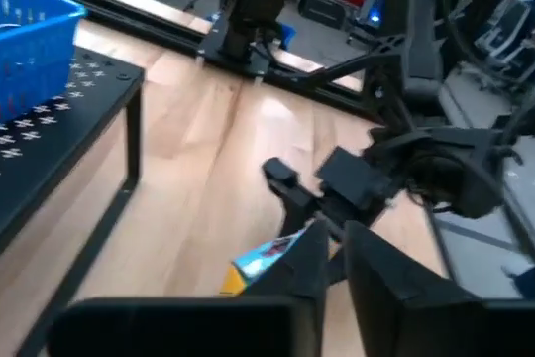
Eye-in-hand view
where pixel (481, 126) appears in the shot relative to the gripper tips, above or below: Above.
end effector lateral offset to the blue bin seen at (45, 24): Left: 14.6 centimeters.
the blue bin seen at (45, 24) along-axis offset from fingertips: 8.3 centimeters.
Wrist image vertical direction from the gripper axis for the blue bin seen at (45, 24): Up.
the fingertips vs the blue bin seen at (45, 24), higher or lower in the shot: Lower.
